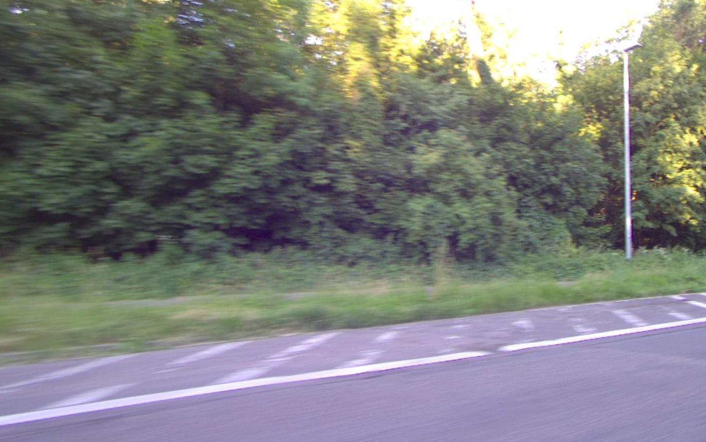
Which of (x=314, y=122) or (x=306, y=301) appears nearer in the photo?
(x=306, y=301)

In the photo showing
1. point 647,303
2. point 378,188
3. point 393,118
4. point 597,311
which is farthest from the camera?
point 393,118

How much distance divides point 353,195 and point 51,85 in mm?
7905

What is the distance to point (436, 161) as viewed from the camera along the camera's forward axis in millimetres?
15745

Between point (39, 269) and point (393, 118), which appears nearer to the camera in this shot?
point (39, 269)

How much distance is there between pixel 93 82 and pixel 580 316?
11.6 m

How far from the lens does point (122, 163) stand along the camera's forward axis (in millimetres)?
11731

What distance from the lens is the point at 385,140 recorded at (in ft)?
55.0

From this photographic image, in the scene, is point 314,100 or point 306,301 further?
point 314,100

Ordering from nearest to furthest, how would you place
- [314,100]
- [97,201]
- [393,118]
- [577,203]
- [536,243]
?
[97,201]
[314,100]
[393,118]
[536,243]
[577,203]

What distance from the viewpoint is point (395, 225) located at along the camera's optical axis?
15.3 m

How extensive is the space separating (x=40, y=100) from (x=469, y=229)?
10983 millimetres

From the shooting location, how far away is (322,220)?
1426cm

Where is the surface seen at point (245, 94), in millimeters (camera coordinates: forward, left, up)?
(14466, 3037, 3453)

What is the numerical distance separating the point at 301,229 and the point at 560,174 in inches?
434

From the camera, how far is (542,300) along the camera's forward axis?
1082 cm

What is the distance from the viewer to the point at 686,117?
22371 mm

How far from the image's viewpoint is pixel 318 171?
13.4 metres

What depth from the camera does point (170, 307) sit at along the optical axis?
28.3 feet

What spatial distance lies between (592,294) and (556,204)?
9.71 meters

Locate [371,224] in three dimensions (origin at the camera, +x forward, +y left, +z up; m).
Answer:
(14.93, -0.58, -0.10)

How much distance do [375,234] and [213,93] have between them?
6.69 meters

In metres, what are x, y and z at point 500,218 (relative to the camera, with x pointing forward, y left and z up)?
(15.21, -4.60, 0.09)
